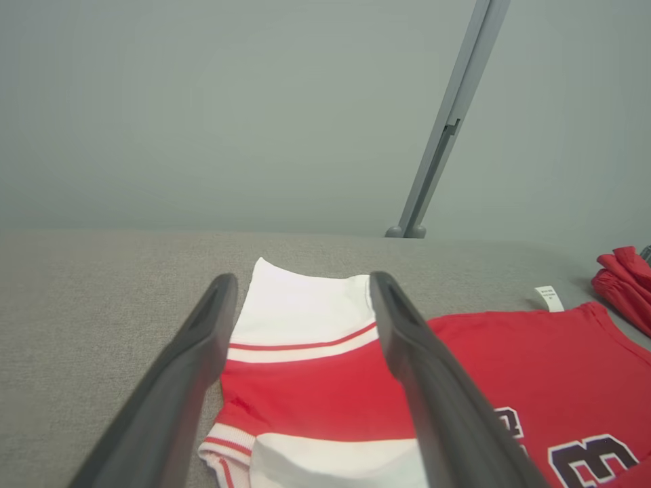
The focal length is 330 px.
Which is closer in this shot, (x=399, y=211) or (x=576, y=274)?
(x=576, y=274)

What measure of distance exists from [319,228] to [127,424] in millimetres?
701

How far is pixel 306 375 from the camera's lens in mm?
224

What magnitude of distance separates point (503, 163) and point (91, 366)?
88.5cm

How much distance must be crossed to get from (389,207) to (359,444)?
2.106ft

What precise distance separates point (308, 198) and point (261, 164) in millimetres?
125

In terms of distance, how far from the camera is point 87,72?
0.483m

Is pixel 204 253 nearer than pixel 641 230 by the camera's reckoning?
Yes

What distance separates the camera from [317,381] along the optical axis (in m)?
0.222

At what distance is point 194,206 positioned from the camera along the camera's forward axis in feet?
2.101

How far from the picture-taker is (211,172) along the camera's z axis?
61.7 centimetres

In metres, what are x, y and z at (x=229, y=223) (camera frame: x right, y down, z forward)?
(-0.197, -0.043, 0.677)

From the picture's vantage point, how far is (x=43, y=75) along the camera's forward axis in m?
0.466

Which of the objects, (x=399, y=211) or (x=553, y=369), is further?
(x=399, y=211)

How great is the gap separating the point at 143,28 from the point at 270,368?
0.533m

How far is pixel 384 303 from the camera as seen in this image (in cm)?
9.0

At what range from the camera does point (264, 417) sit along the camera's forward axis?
19.3 cm

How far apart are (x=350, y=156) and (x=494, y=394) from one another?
1.746ft

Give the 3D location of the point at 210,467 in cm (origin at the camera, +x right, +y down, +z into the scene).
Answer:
(-6.3, 12.4, 17.3)

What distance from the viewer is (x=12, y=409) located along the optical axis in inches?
6.77

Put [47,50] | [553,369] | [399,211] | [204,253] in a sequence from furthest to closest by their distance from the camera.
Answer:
[399,211] > [47,50] > [204,253] > [553,369]

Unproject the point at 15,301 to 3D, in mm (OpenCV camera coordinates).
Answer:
(-244, 45, 240)

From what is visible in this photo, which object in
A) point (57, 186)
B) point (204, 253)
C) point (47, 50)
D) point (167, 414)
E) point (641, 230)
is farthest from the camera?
point (641, 230)
